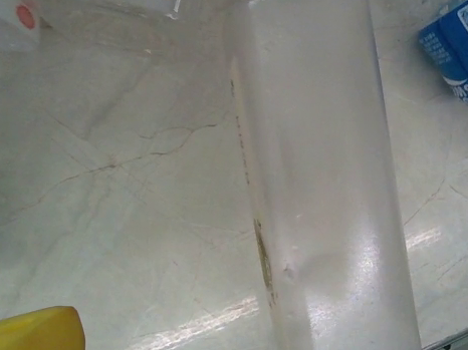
Q: How far in the gripper's pointing direction does the bottle at <299, 41> lie beyond the fingertips? Tell me briefly.
A: The bottle at <299, 41>: 7.9 centimetres.
Q: Determine the lateral and vertical displacement of the end effector required to align it with the bottle at <299, 41> in the end effector's frame. Use a full sentence.
A: Move the gripper 0.7 centimetres to the right and 5.5 centimetres up.
